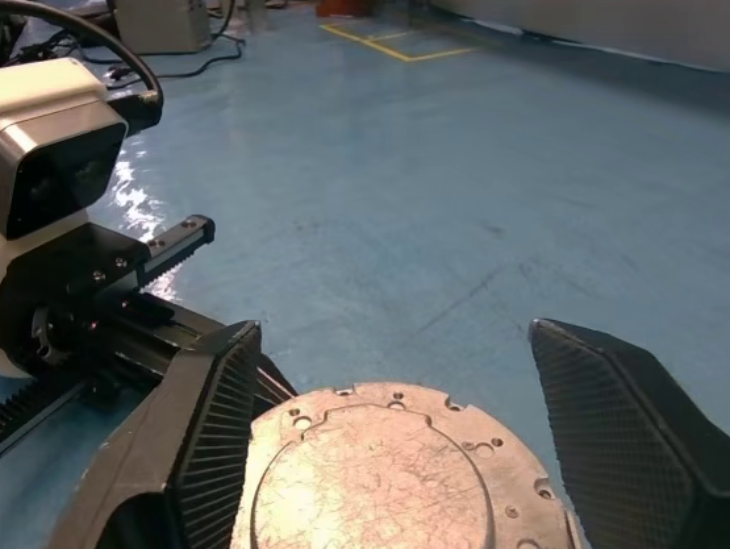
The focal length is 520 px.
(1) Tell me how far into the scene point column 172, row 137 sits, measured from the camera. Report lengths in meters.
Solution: 0.473 meters.
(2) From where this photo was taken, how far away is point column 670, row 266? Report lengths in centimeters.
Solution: 27.3 centimeters.
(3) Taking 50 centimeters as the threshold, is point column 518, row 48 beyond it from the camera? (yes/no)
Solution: Yes.
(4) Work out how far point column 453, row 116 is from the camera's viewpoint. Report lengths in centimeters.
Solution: 47.9 centimeters.
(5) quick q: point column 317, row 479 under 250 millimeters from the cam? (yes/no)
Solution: Yes.
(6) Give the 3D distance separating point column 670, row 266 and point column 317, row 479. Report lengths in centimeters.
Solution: 24.0 centimeters.
